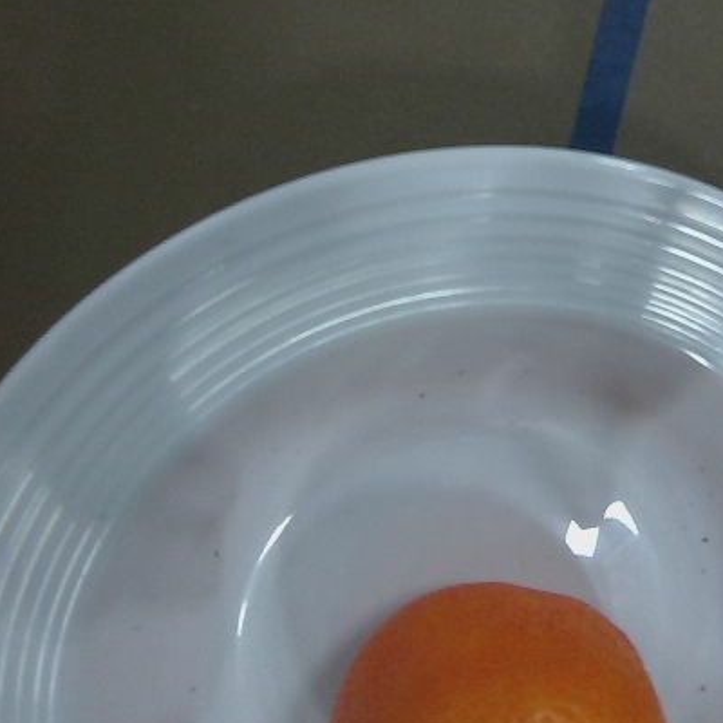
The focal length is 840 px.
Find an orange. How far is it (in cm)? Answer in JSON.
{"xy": [478, 657], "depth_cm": 15.6}
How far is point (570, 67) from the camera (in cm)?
18.0
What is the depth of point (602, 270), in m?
0.154
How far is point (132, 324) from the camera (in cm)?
13.7
